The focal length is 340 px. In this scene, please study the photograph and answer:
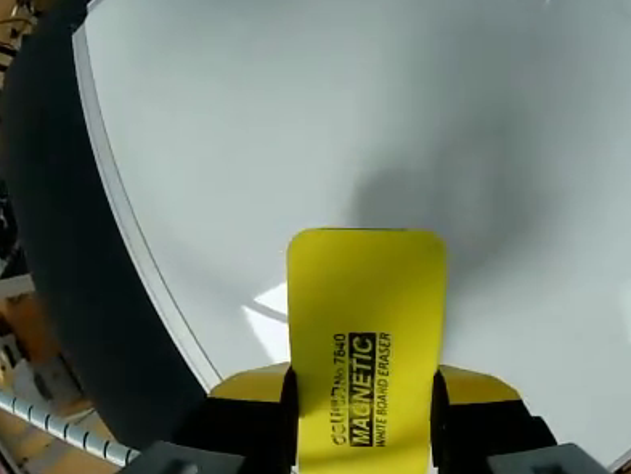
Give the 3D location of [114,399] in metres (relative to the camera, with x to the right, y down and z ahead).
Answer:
(-0.175, 0.136, 0.227)

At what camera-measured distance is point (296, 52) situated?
172 mm

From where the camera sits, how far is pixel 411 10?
15.8 centimetres

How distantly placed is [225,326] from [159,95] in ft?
0.496

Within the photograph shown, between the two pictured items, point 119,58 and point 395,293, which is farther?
point 119,58

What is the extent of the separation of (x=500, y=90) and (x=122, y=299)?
275mm

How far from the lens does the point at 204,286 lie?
0.194 metres

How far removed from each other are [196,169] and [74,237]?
129 millimetres

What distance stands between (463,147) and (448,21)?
77mm

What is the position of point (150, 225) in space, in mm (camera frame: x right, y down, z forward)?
(-106, -6, 198)

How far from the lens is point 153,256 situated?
0.655ft

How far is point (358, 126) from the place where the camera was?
0.170 metres

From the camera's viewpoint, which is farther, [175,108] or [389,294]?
[175,108]

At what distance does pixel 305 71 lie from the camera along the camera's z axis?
172mm

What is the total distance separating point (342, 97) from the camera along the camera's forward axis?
0.558ft

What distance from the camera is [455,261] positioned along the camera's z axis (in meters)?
0.167

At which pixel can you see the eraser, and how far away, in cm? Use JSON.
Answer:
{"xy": [366, 310], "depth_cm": 9.3}

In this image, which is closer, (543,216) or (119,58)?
(543,216)
